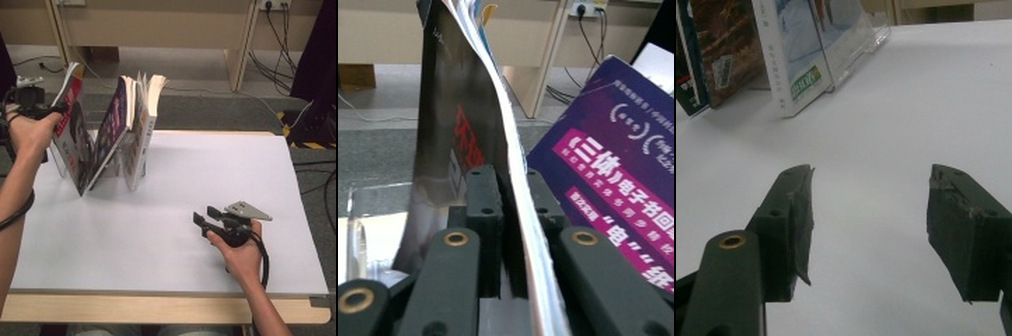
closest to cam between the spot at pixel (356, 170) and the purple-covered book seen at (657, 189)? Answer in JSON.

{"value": "purple-covered book seen at (657, 189)"}

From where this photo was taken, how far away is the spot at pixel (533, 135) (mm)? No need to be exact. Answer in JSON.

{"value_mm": 1721}

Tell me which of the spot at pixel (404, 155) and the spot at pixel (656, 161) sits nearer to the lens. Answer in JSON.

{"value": "spot at pixel (656, 161)"}

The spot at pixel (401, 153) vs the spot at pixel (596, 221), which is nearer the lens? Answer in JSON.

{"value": "spot at pixel (596, 221)"}

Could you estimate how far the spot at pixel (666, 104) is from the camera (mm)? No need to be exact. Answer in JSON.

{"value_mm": 196}

